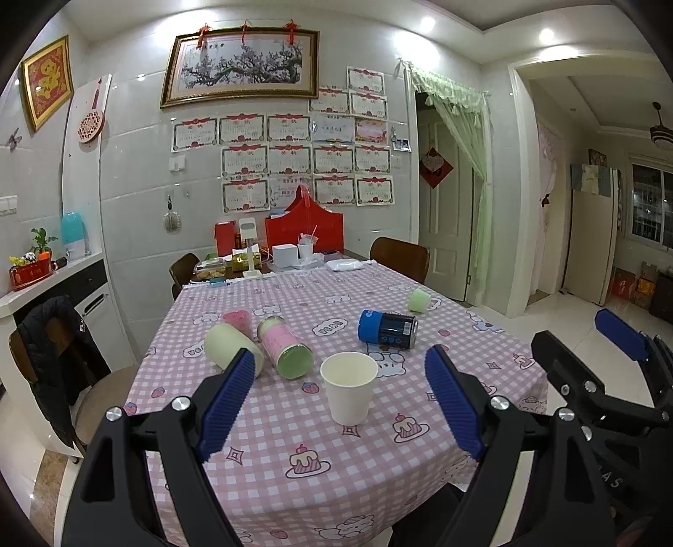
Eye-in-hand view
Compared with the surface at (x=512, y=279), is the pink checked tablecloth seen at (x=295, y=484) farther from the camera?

No.

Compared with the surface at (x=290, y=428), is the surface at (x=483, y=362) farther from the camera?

Yes.

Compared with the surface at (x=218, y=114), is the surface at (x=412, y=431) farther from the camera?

No.

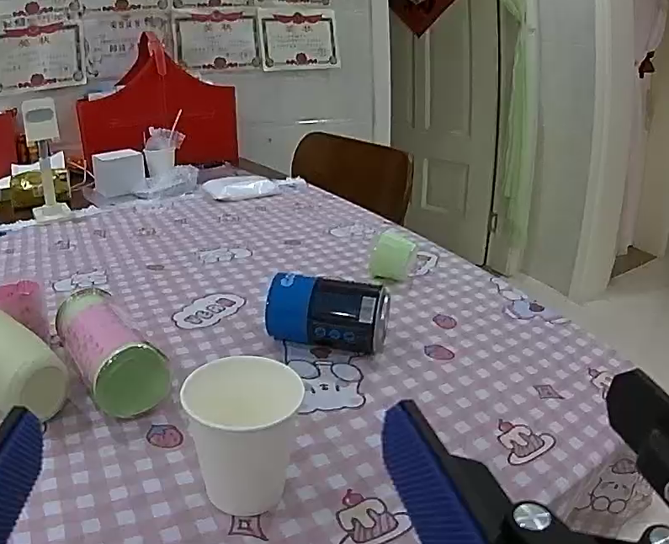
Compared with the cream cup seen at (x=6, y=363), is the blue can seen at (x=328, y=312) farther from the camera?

Yes.

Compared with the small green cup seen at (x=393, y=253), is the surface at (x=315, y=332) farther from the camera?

No.

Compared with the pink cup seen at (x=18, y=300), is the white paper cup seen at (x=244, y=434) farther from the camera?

No.

